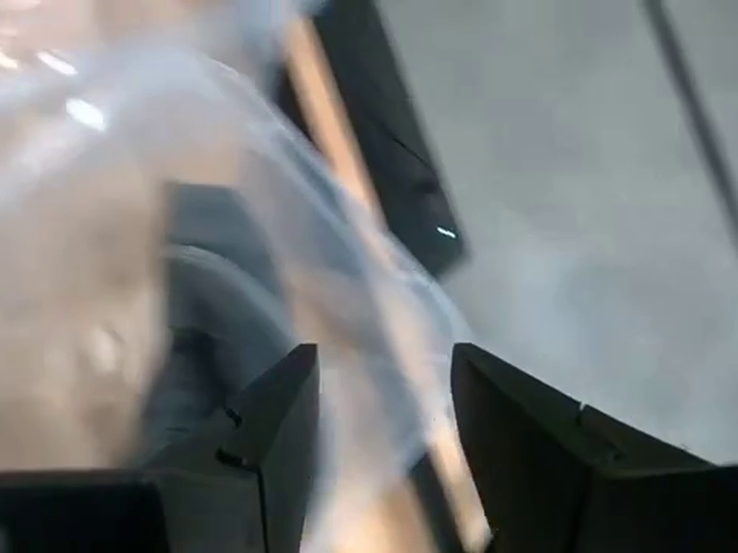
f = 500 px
Operator: ok so the spot at pixel [718, 99] and the spot at pixel [85, 112], which one is further away from the camera in this shot
Robot: the spot at pixel [718, 99]
Operator: Check which of the spot at pixel [143, 145] and the spot at pixel [540, 351] is farther from the camera.
Robot: the spot at pixel [540, 351]
Operator: How far does the spot at pixel [655, 407] lie from the point of view of this shot in centimeters?
Robot: 131 cm
Operator: Report the depth value at the spot at pixel [609, 257]. (in centimeters)
Robot: 133 cm
Operator: Tell me how far into the scene the spot at pixel [534, 335] sits, measured from the camera. (in centimeters)
Robot: 126 cm
Operator: Measure the straight-line distance from the spot at pixel [534, 335] to the spot at pixel [609, 257]. (in centimeters)
Robot: 30 cm
